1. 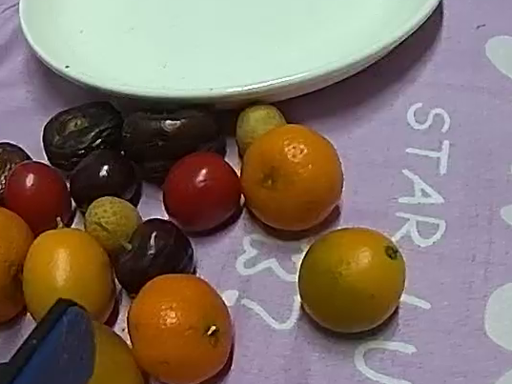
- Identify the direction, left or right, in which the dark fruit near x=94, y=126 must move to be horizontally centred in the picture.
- Right
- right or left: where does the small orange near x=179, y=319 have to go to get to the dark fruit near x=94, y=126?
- Left
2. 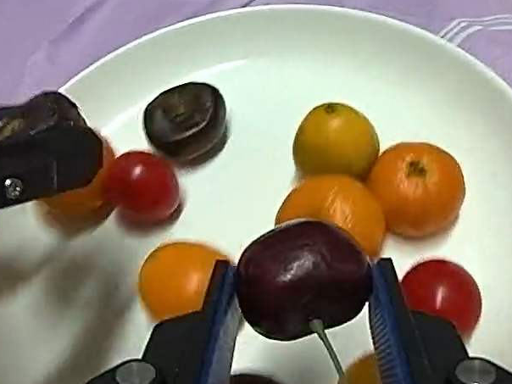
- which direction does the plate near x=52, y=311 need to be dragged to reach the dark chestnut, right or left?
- Right
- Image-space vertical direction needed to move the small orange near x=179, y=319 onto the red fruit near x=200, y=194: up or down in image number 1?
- Up
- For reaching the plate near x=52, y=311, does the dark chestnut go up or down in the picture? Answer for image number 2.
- Down
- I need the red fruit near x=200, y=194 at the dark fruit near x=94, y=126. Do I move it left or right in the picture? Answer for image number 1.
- Left
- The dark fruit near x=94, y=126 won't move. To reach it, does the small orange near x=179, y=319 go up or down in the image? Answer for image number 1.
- Up
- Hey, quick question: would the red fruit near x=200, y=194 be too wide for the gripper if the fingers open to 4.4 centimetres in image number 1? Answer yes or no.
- No
